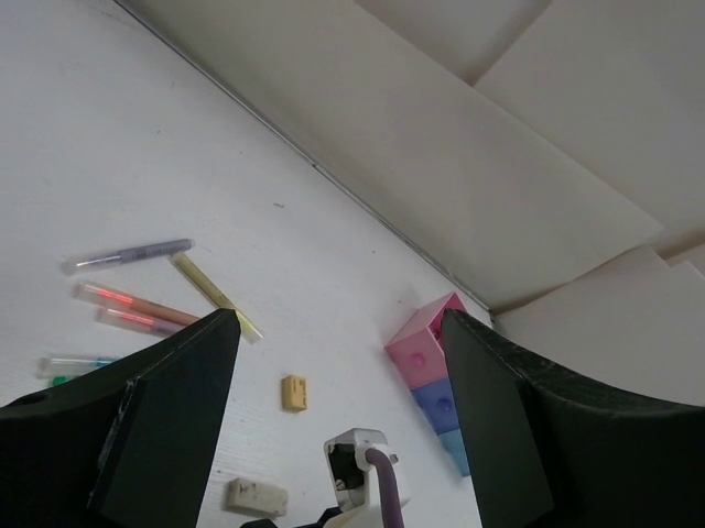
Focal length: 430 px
Is the distance from the camera to pixel x=461, y=53 greater than the distance to the grey pen @ x=127, y=255? (Y/N)
Answer: Y
Give me the depth of pixel x=524, y=399. Tell me briefly.
Answer: Approximately 7.7 centimetres.
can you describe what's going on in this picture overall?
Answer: it's a view from above a white surface, with two dark gripper fingers coming in from the bottom corners. a handful of slim see-through tubes or pens in different colours lie on the left, with a couple of small blocks near the middle and a row of pink and blue cubes on the right. pale panels fill the upper right.
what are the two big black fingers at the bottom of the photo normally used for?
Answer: they're for gripping things so they can be picked up and moved.
I need the actual distance from pixel x=62, y=72 to the grey pen @ x=127, y=255, not the on-screen one. Tell me briefly.
Answer: Approximately 20.3 centimetres.
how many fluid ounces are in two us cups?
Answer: two us cups is 16 fluid ounces.
